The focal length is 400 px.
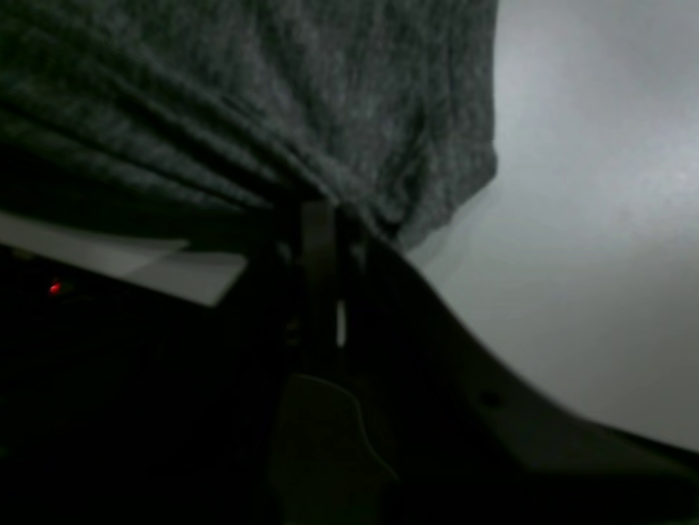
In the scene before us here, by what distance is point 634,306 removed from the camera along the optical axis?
5.55 inches

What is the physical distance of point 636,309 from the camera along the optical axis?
14.1 centimetres

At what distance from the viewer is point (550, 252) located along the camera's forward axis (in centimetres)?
13.9

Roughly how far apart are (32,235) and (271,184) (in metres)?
0.075

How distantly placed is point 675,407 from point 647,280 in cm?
4.4

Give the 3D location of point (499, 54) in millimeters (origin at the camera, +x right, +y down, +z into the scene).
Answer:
(52, -73, 141)

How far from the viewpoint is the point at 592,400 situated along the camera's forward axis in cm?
13.6

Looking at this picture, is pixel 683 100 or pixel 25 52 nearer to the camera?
pixel 25 52

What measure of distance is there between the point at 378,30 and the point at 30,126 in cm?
10.7

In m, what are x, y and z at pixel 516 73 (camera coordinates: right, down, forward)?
(0.058, -0.066, 0.142)

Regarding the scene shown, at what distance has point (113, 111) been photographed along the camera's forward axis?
112 millimetres

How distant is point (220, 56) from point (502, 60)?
9.5cm

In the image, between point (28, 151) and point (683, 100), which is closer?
point (28, 151)

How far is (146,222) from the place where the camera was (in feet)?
0.394

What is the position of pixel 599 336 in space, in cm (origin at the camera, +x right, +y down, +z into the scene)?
(8.5, 2.5, 13.8)

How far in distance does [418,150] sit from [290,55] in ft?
0.158

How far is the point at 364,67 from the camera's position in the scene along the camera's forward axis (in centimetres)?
12.5

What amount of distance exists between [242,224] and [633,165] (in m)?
0.137

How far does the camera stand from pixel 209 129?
0.373 feet

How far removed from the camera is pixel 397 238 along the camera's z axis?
0.403 ft
